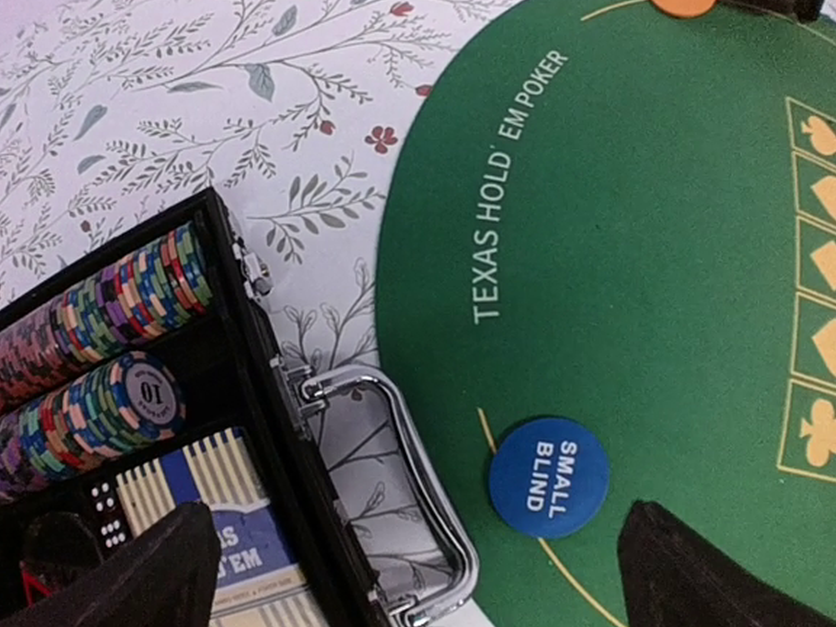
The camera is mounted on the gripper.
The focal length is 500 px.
What side-to-side motion aligns the claw with the blue button disc? [inches] -> 2.1 inches to the right, approximately.
